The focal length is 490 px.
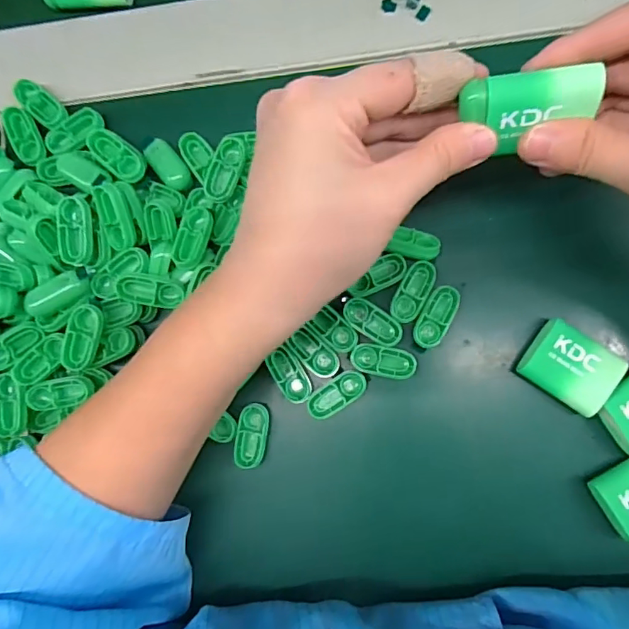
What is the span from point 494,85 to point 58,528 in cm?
24.3

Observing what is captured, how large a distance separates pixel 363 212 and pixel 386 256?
8.1cm

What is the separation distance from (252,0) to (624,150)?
0.228 meters

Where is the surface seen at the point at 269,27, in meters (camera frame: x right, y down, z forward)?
(-0.025, -0.166, 0.294)

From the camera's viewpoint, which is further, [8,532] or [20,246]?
[20,246]

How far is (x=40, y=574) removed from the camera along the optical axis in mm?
194

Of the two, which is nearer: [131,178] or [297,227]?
[297,227]

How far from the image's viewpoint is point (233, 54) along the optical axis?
0.297 metres

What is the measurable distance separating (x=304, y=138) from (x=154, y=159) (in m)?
0.135

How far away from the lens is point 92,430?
203 mm

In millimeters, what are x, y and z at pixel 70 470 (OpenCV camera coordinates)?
(-99, 64, 199)

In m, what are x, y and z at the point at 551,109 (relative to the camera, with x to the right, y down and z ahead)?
(0.091, -0.078, 0.188)

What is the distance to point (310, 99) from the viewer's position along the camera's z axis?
0.171 m

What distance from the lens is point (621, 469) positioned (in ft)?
0.771

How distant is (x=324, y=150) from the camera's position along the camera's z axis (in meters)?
0.173

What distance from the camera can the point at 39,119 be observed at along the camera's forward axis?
0.287 metres

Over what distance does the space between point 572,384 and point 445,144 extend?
0.447 feet

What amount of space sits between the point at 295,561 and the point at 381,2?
319mm

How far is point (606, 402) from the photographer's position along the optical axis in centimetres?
23.5

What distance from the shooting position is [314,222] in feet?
0.591

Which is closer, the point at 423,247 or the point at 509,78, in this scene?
the point at 509,78

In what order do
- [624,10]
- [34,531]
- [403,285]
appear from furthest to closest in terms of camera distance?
[403,285], [34,531], [624,10]

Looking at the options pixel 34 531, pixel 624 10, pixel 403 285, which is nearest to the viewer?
pixel 624 10
